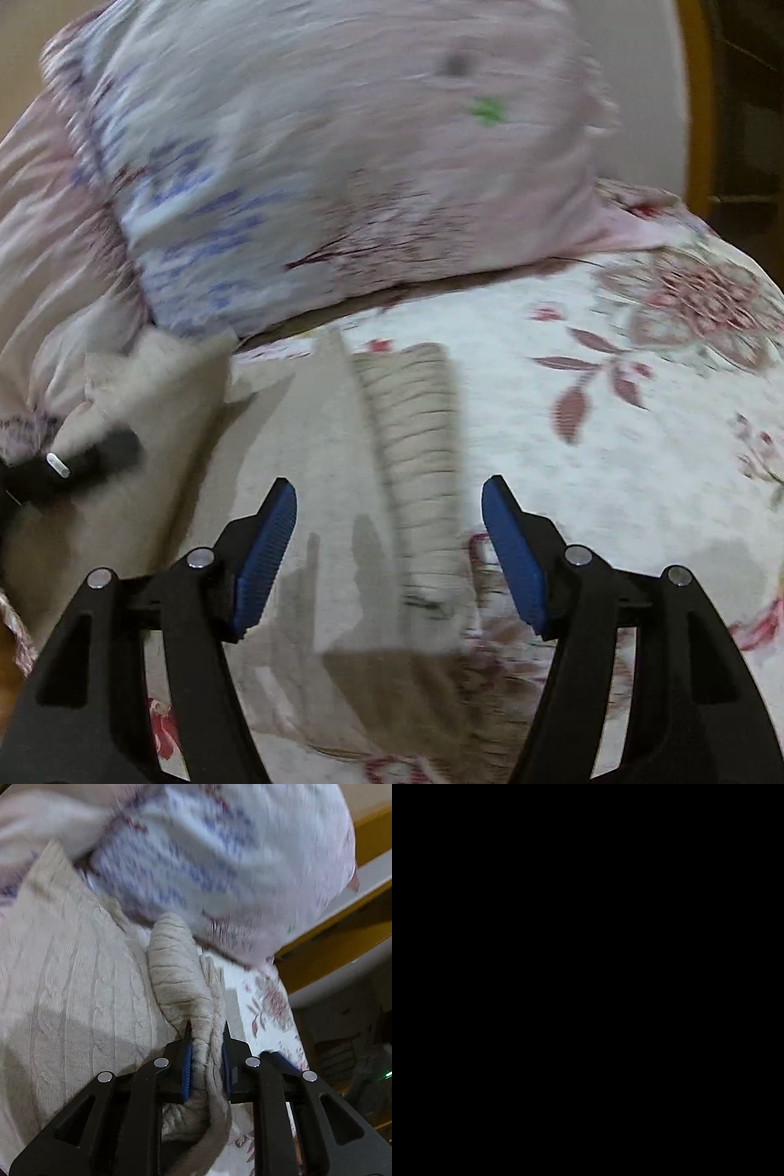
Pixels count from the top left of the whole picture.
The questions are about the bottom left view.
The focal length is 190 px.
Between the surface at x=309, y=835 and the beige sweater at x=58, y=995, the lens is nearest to the beige sweater at x=58, y=995.
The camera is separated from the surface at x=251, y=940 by 30.9 cm.
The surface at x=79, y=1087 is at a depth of 6.1 cm.
